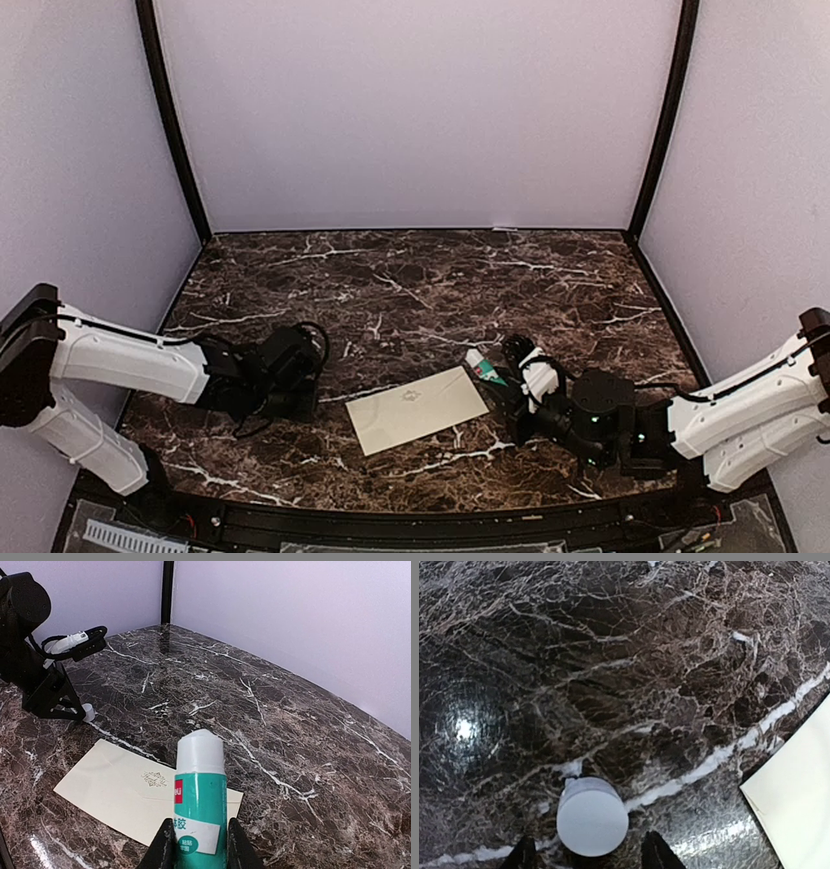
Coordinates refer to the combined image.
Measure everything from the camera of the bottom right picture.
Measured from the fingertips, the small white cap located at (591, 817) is 1.4 cm away.
